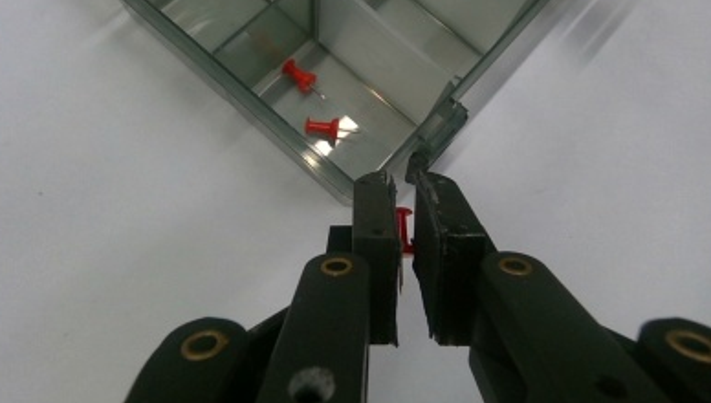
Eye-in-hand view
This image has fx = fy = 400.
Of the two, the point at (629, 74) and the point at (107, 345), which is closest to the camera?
The point at (107, 345)

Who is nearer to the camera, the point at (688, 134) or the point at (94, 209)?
The point at (94, 209)

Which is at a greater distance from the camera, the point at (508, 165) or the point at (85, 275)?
The point at (508, 165)

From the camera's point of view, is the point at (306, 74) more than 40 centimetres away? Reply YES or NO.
NO

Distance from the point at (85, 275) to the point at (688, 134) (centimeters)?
26.9 centimetres

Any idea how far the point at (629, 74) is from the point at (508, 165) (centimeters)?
8.3 centimetres

